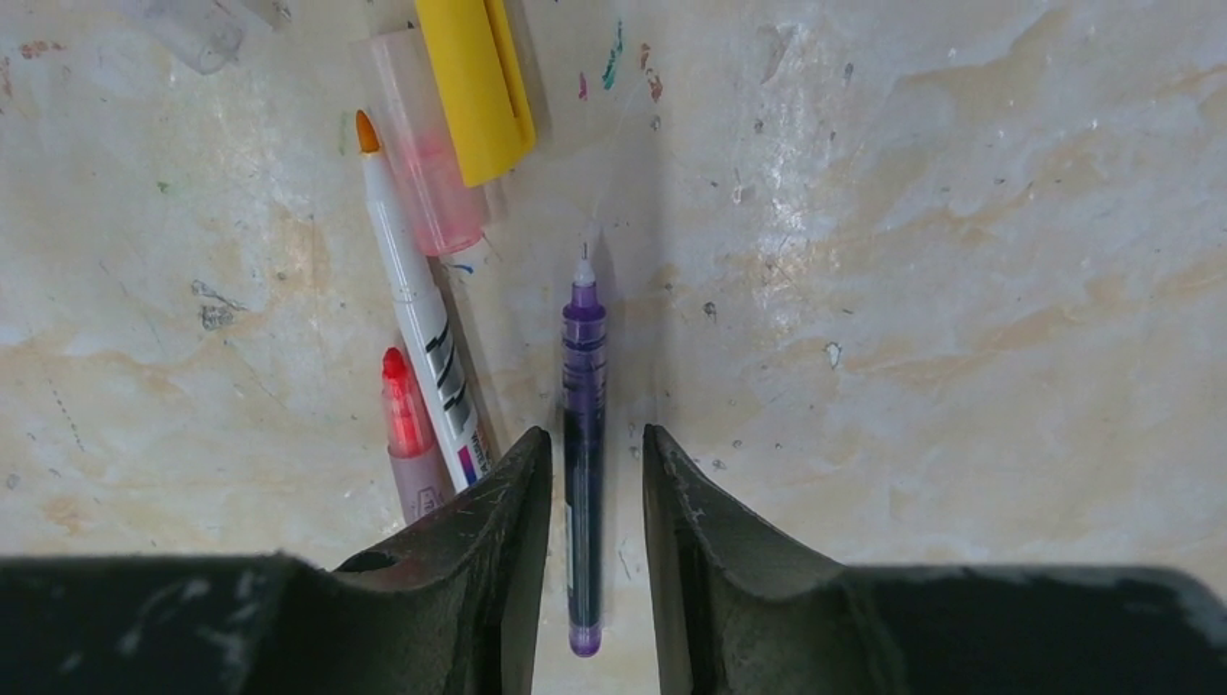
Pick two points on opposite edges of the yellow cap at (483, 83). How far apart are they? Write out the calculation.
True size ≈ 1.4 cm
Edges: (441, 94), (519, 75)
Size in pixels = √((519 - 441)² + (94 - 75)²) = 80 px
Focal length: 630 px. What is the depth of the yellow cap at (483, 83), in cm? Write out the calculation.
Depth = focal length × true size / size in pixels = 630 × 1.4 / 80 = 11.0 cm
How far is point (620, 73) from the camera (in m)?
0.113
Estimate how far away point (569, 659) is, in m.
0.195
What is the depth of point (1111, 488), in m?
0.157
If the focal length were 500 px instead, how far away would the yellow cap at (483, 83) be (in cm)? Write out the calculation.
Depth = focal length × true size / size in pixels = 500 × 1.4 / 80 = 8.8 cm
